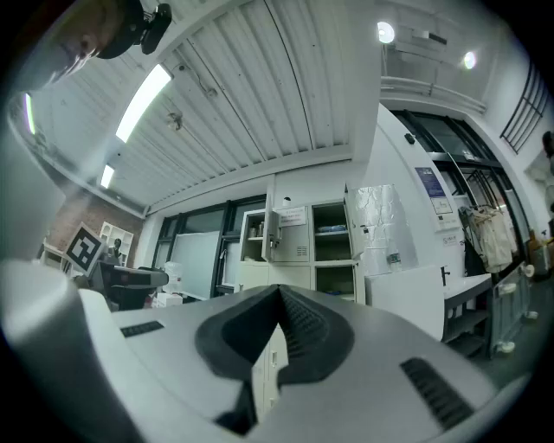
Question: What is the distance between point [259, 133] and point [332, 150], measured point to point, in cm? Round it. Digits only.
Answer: 100

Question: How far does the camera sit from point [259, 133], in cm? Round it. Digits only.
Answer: 148

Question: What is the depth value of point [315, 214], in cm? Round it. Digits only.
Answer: 109

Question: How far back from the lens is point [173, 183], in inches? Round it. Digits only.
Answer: 93

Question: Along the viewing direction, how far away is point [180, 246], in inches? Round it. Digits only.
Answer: 103

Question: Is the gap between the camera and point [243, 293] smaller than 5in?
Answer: Yep.

